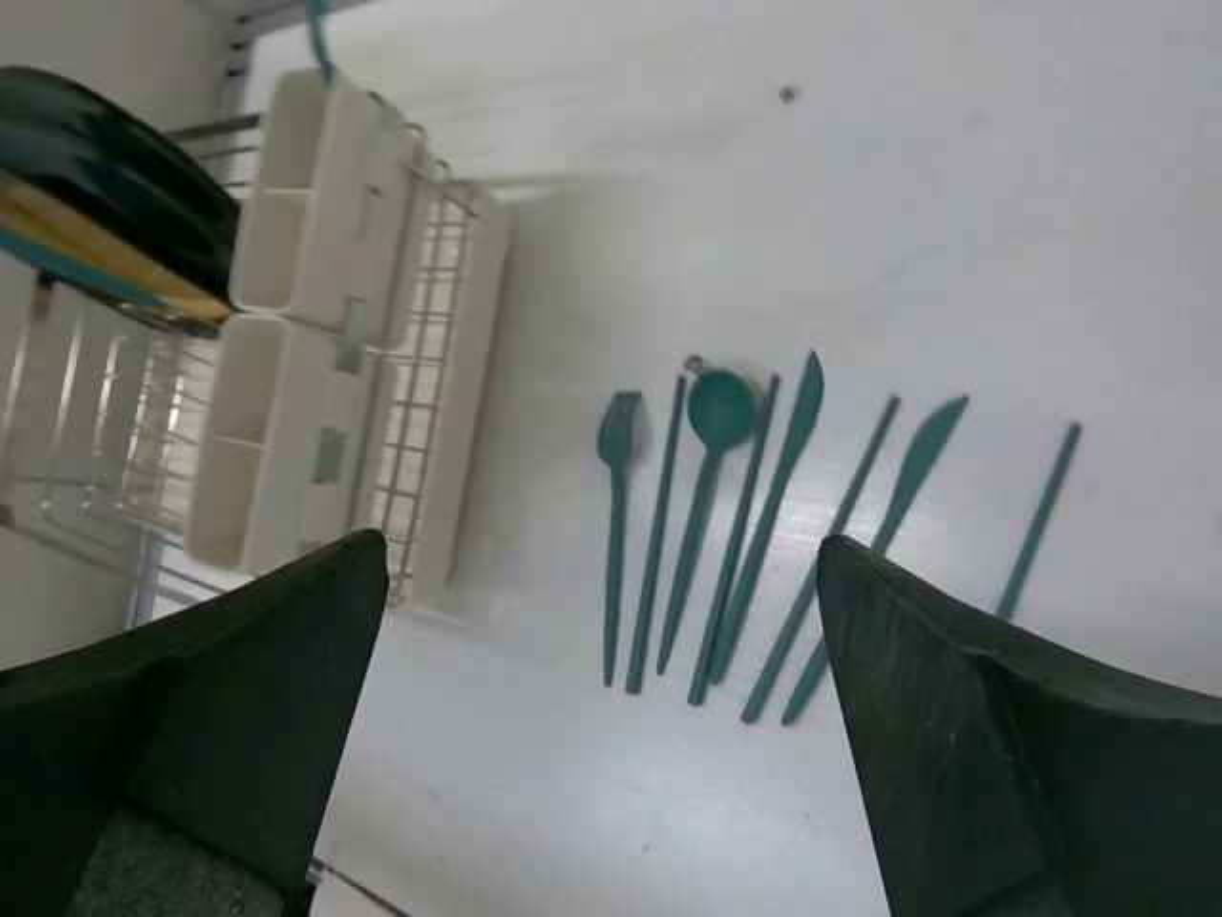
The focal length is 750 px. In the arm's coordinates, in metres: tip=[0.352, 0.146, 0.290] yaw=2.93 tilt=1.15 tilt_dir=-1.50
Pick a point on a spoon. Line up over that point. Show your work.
Spoon: pixel (718, 405)
Going straight down, the gripper lands at: (898, 582)
Error right in the picture: about -0.087 m
Error up in the picture: about 0.098 m
Picture right, in the arm's axes = (cos(yaw), sin(yaw)) = (cos(2.93), sin(2.93)) = (-0.978, 0.210)
Picture up, in the arm's axes = (-sin(yaw), cos(yaw)) = (-0.210, -0.978)
Move = error right * picture right + error up * picture up = -0.087 * (-0.978, 0.210) + 0.098 * (-0.210, -0.978) = (0.065, -0.114) m
Target = tip + move = (0.352, 0.146) + (0.065, -0.114) = (0.417, 0.032) m
Length of the move = sqrt(0.065^2 + (-0.114)^2) = 0.131 m
Already lined up (within 0.02 m)? 0.131 >= 0.02, so no
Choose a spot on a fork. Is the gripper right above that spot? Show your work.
Fork: pixel (617, 428)
Going straight down, the gripper lands at: (898, 582)
Error right in the picture: about -0.157 m
Error up in the picture: about 0.094 m
Picture right, in the arm's axes = (cos(yaw), sin(yaw)) = (cos(2.93), sin(2.93)) = (-0.978, 0.210)
Picture up, in the arm's axes = (-sin(yaw), cos(yaw)) = (-0.210, -0.978)
Move = error right * picture right + error up * picture up = -0.157 * (-0.978, 0.210) + 0.094 * (-0.210, -0.978) = (0.134, -0.125) m
Target = tip + move = (0.352, 0.146) + (0.134, -0.125) = (0.486, 0.021) m
Length of the move = sqrt(0.134^2 + (-0.125)^2) = 0.183 m
Lined up (within 0.02 m)? 0.183 >= 0.02, so no
